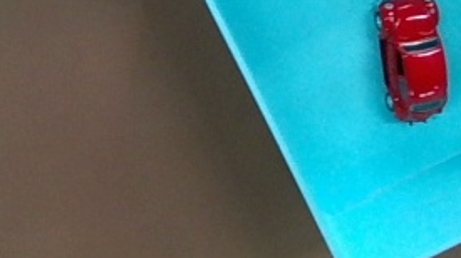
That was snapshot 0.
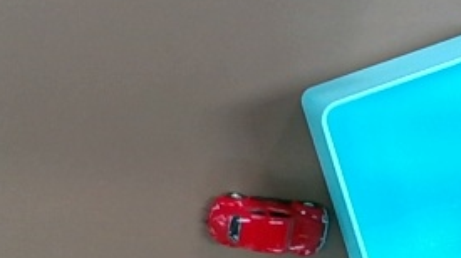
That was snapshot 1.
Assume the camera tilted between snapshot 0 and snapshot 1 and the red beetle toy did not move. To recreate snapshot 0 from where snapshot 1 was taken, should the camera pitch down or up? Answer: down
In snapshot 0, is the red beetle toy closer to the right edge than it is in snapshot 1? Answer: yes
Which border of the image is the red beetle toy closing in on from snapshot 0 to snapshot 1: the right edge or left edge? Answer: left edge
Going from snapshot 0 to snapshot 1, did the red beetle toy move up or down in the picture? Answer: down
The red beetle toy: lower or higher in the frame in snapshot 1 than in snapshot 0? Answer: lower
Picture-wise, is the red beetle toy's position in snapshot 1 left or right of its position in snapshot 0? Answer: left
